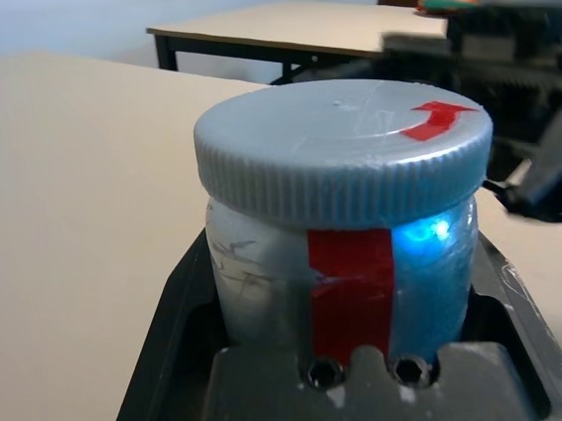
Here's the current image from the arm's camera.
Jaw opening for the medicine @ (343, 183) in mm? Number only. 53
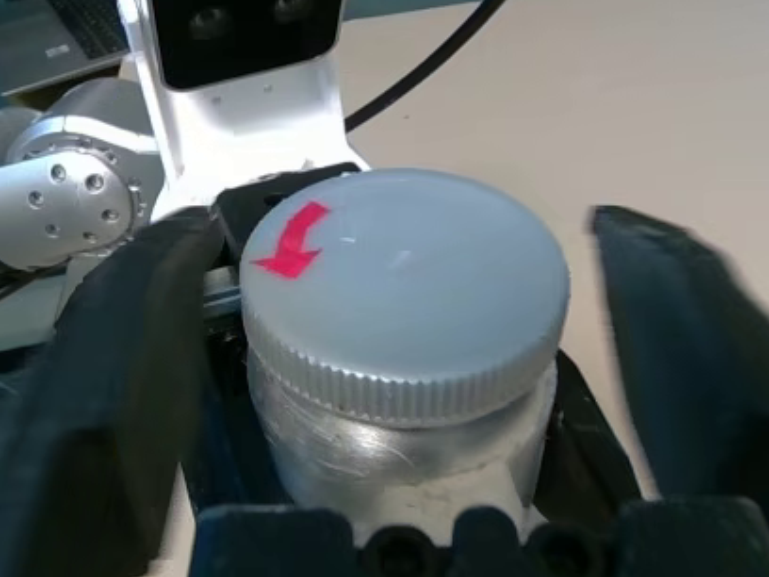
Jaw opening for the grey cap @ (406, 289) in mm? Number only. 50
